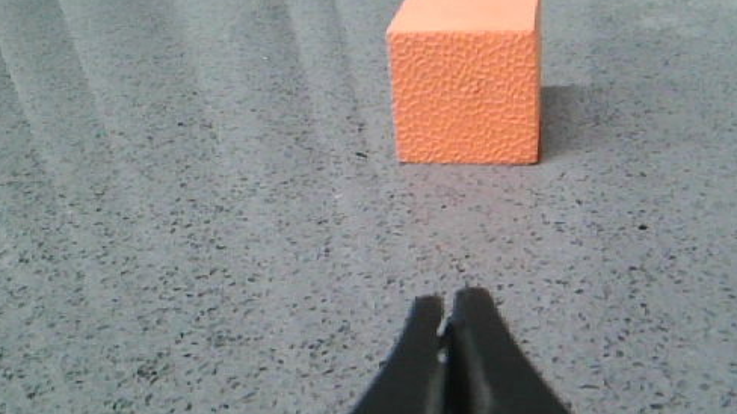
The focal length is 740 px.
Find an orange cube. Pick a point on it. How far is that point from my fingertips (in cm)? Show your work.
Where the fingertips would meet: pixel (467, 349), depth ≈ 11.7 cm
Orange cube: pixel (464, 41), depth ≈ 28.8 cm
Forward = object depth - fingertip depth = 28.8 - 11.7 = 17.1 cm
Right of the fingertips ≈ 0.3 cm
Down from the fingertips ≈ -7.2 cm
Total distance = √(forward² + right² + down²) = √(17.1² + 0.3² + (-7.2)²) = 18.6 cm
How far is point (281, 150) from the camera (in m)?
0.336
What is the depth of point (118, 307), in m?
0.245
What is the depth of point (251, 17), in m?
0.507
